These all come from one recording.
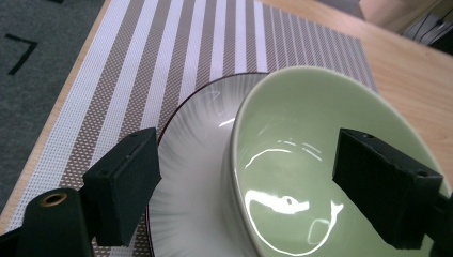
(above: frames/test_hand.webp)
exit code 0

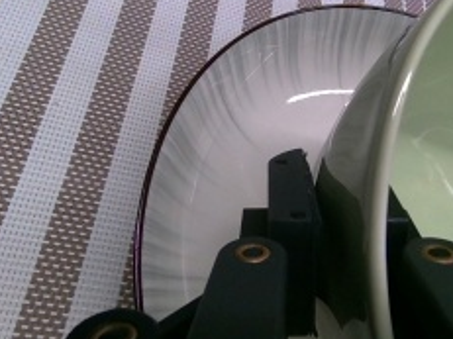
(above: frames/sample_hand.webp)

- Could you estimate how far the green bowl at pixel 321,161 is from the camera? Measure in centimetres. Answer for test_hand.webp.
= 17.2
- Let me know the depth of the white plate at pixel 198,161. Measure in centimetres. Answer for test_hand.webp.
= 14.9
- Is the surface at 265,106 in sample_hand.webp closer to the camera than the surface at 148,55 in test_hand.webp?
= yes
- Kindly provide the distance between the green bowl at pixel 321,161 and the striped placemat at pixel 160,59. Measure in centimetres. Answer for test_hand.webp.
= 14.8
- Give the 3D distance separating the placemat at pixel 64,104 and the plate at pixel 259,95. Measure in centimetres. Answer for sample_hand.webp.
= 6.2
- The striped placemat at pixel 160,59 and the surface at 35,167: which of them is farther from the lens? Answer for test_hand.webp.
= striped placemat at pixel 160,59
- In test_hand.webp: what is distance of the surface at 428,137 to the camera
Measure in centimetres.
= 26.8
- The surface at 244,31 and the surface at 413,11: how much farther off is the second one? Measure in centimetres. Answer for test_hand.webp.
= 129.6
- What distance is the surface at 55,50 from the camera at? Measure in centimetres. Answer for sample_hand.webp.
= 14.7
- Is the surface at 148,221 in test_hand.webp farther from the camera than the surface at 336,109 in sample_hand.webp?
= no
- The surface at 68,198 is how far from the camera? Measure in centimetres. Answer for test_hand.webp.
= 6.1
